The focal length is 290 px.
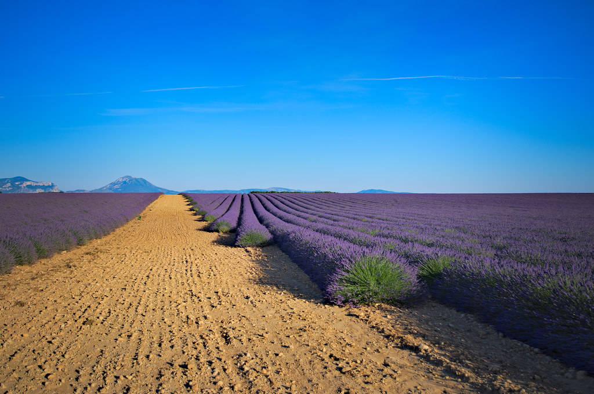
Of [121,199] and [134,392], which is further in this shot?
[121,199]

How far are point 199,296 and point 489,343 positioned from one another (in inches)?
143

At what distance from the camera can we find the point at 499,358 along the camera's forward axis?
2545 millimetres

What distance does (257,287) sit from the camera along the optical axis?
4891mm

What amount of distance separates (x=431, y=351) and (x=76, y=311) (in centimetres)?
413

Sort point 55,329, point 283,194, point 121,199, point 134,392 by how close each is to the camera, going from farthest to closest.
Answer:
point 283,194 → point 121,199 → point 55,329 → point 134,392

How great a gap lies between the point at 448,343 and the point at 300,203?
68.3ft

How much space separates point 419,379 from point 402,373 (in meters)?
0.13

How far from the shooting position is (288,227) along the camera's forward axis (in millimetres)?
9281

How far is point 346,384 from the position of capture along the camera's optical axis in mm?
2227

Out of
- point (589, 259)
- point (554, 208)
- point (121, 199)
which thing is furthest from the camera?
point (121, 199)

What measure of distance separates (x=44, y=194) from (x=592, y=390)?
39922 millimetres

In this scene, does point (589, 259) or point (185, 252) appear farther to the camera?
point (185, 252)

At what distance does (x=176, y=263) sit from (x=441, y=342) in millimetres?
5423

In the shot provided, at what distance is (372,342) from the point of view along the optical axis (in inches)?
115

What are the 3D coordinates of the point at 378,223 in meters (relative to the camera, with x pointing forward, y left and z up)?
(10.42, -2.89, -0.92)

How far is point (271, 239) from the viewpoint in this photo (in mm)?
8977

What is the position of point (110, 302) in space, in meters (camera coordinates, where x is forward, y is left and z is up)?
(4.04, 2.56, -1.45)

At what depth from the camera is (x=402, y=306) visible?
3.89 meters

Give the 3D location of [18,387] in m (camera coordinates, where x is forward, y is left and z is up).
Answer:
(2.22, 2.10, -1.44)

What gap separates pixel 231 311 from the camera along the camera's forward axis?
3801 mm

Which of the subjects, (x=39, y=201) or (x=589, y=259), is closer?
(x=589, y=259)

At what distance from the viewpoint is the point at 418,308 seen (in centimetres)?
380
